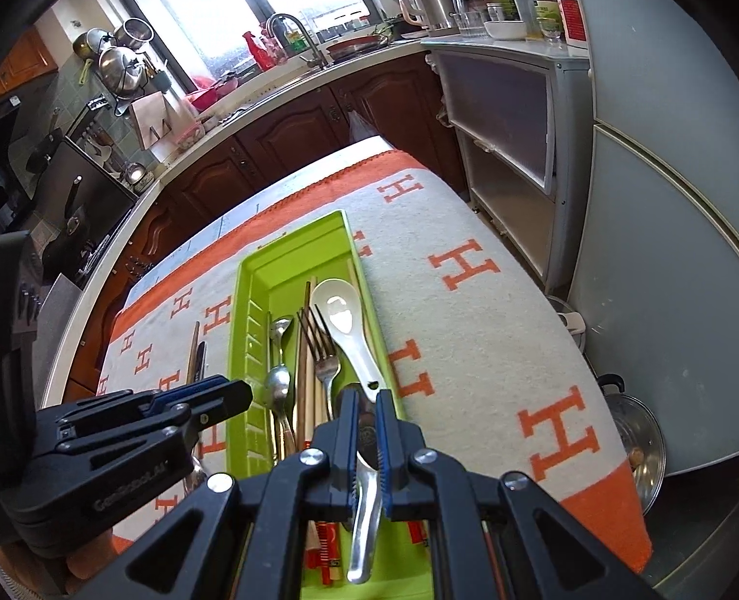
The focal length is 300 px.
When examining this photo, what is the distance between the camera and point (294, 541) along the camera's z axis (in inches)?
1.79

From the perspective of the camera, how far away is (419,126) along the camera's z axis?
0.965m

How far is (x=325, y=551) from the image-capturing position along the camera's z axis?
0.133m

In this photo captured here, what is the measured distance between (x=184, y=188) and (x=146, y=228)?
10.05 inches

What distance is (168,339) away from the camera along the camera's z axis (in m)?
0.343

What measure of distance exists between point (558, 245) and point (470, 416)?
657 mm

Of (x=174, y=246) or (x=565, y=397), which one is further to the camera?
(x=174, y=246)

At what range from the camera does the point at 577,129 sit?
397 mm

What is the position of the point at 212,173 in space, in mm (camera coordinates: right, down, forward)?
(-576, -480, 924)

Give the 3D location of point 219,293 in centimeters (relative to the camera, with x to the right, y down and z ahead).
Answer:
(-19.4, -1.1, 35.0)

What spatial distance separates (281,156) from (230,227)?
0.632 m

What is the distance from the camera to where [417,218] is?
0.292m

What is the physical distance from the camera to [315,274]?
11.46 inches

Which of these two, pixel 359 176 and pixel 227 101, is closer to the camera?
pixel 359 176

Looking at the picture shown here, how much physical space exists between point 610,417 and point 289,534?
0.605 ft

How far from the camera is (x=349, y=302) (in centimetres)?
23.7

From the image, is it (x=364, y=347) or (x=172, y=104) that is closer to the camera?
(x=364, y=347)

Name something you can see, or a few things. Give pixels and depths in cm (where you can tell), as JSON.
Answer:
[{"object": "white ceramic spoon", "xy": [349, 326], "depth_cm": 22.6}, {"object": "fork", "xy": [322, 348], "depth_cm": 21.9}, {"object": "lime green utensil tray", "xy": [245, 297], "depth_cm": 25.8}, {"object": "metal pot", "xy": [640, 448]}, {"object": "steel spoon", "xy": [277, 381], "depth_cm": 21.6}]
